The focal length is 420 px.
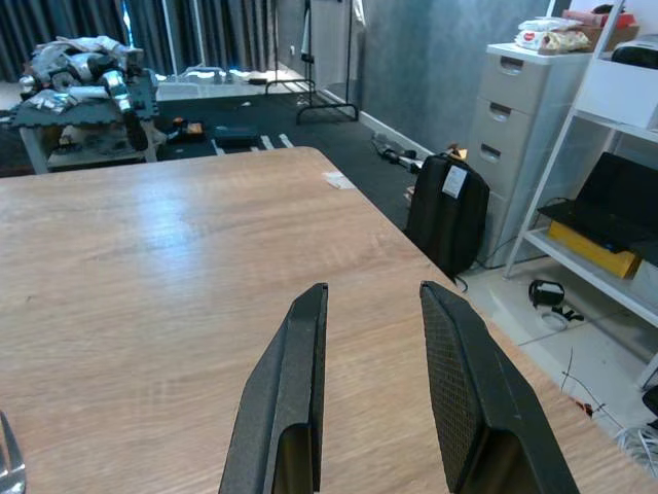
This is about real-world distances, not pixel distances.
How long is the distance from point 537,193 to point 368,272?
1.15 metres

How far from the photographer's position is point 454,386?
77mm

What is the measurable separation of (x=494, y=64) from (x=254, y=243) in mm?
1233

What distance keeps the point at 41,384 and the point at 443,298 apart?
0.28 meters

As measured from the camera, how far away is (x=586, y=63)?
3.911ft

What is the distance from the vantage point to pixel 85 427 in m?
0.23

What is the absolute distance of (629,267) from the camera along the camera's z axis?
115.1cm

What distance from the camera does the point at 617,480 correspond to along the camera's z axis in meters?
0.22

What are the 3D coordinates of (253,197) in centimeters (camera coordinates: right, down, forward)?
(-9.1, -5.3, 49.8)

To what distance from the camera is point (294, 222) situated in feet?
1.47

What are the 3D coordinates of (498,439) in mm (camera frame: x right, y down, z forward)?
(27, 32, 66)

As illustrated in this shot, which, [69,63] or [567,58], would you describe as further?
[69,63]

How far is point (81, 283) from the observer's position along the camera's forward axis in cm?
34.9

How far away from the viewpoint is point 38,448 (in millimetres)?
224

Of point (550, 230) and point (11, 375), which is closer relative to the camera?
point (11, 375)

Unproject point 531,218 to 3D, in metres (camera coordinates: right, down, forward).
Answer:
(0.663, -0.075, 1.359)

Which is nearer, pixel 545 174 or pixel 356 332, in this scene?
pixel 356 332

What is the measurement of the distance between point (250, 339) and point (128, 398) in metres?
0.09

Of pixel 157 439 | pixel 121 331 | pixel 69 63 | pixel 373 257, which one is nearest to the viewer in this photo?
pixel 157 439

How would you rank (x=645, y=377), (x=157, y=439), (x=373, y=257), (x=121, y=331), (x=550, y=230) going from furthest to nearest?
(x=550, y=230) → (x=645, y=377) → (x=373, y=257) → (x=121, y=331) → (x=157, y=439)

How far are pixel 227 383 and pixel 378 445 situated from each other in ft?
0.33

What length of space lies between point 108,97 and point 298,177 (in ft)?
4.92

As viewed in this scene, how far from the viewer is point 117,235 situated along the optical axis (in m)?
0.42
